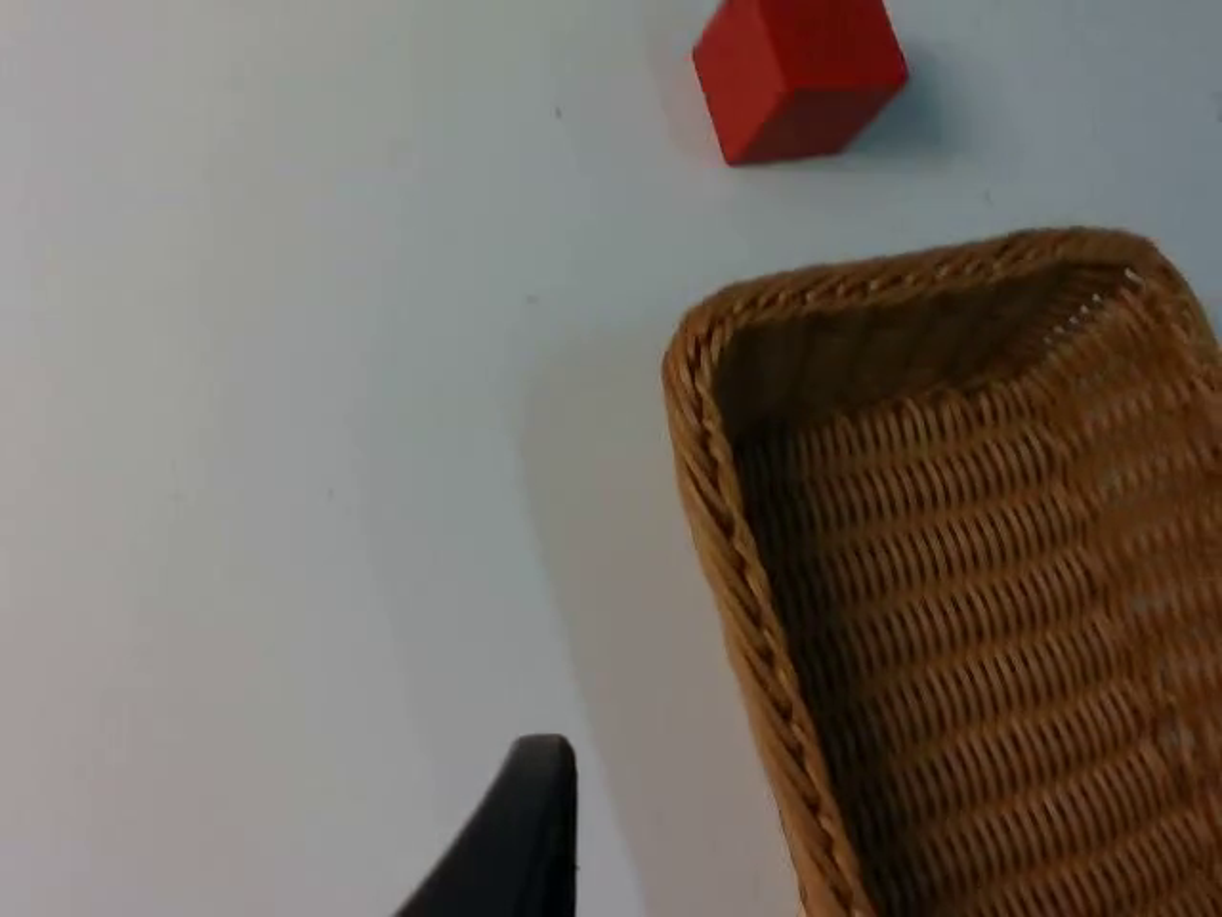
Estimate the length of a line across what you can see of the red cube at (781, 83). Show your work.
True span ≈ 7.3 cm
Edges: (699, 83), (905, 83)
Apparent span = 905 - 699 = 206 px
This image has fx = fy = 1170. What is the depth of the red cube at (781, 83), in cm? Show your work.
Depth = focal length * true span / apparent span = 1170 * 7.3 / 206 = 41.5 cm
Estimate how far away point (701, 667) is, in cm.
36.9
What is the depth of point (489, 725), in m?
0.344
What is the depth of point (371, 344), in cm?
36.8
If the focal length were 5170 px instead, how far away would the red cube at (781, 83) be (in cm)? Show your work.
Depth = focal length * true span / apparent span = 5170 * 7.3 / 206 = 183.2 cm
